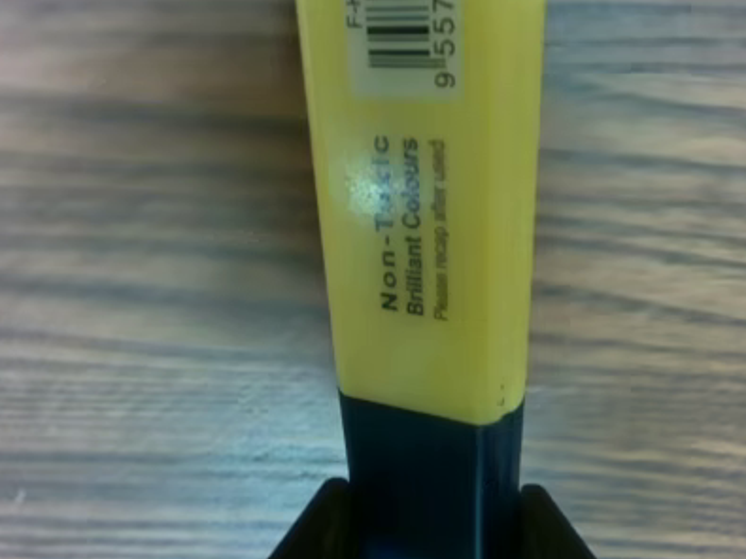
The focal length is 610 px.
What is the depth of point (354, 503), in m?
0.087
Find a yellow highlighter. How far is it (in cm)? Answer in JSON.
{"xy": [422, 21], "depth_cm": 6.1}
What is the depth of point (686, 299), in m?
0.113
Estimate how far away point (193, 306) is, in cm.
10.8
